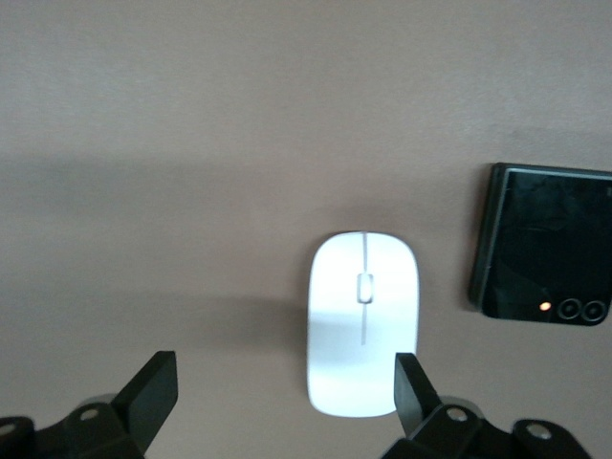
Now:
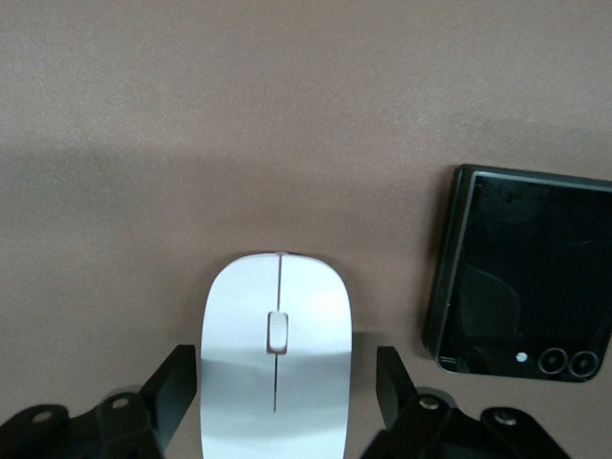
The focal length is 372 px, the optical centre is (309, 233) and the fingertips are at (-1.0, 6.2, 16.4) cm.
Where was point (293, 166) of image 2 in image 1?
[370, 168]
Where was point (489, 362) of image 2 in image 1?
[519, 312]
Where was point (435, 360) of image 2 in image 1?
[478, 311]
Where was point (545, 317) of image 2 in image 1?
[563, 276]
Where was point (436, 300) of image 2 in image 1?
[478, 266]
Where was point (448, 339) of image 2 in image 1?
[489, 295]
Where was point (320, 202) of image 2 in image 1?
[391, 193]
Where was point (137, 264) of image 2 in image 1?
[252, 244]
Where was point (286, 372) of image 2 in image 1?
[371, 318]
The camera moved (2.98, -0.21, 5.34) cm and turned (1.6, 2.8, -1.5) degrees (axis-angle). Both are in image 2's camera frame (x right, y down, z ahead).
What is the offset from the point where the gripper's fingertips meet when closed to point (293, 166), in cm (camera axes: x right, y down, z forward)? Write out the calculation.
Same point in image 1: (370, 168)
Lens distortion: small
Corrected for the turn = (370, 168) rotated by (-1.6, -2.8, 1.5) degrees = (353, 180)
Shift in x = 353 - 293 = 60 px
Pixels from centre = 353 - 309 = 44 px
Depth = (focal length * move right - pixels from centre * move ahead) / shift = (372 * 2.98 - 44 * 5.34) / 60 = (1108.56 - 234.96) / 60 = 873.6 / 60 = 14.6 cm
Right of the camera = (x - centre x) * depth / focal length = (293 - 309) * 14.6 / 372 = -0.6 cm
Down from the camera = (y - centre y) * depth / focal length = (166 - 233) * 14.6 / 372 = -2.6 cm
From the fingertips = (right, down, depth) - fingertips = (-0.6, -2.6, 14.6) - (-1.0, 6.2, 16.4) = (0.4, -8.8, -1.8) cm
Between the fingers? no
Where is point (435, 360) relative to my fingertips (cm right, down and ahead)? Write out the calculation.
Same point in image 1: (478, 311)
Lens distortion: small
Corrected for the turn = (478, 311) rotated by (-1.6, -2.8, 1.5) degrees = (455, 324)
Shift in y = 324 - 360 = -36 px
Pixels from centre = 324 - 233 = 91 px
Depth = (focal length * move down - pixels from centre * move ahead) / shift = (372 * (-0.21) - 91 * 5.34) / (-36) = (-78.12 - 485.94) / (-36) = -564.06 / (-36) = 15.7 cm
Right of the camera = (x - centre x) * depth / focal length = (435 - 309) * 15.7 / 372 = 5.3 cm
Down from the camera = (y - centre y) * depth / focal length = (360 - 233) * 15.7 / 372 = 5.4 cm
From the fingertips = (right, down, depth) - fingertips = (5.3, 5.4, 15.7) - (-1.0, 6.2, 16.4) = (6.3, -0.8, -0.7) cm
Between the fingers? no
